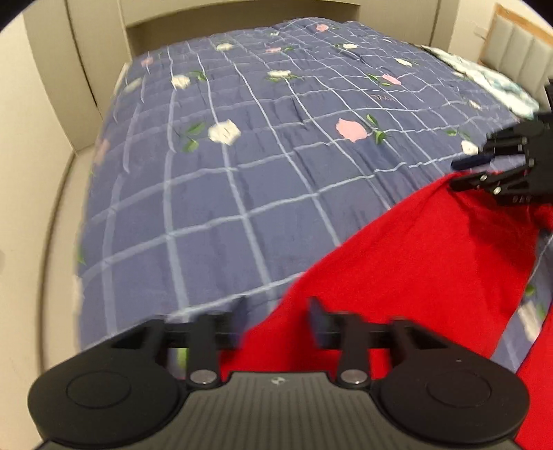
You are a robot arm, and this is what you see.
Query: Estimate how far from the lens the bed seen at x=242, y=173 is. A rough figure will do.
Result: 26 cm
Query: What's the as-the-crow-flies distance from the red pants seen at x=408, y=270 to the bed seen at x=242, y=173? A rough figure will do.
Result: 18 cm
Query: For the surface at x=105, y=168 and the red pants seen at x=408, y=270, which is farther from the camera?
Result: the surface at x=105, y=168
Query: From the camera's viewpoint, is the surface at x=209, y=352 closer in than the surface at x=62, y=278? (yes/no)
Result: yes
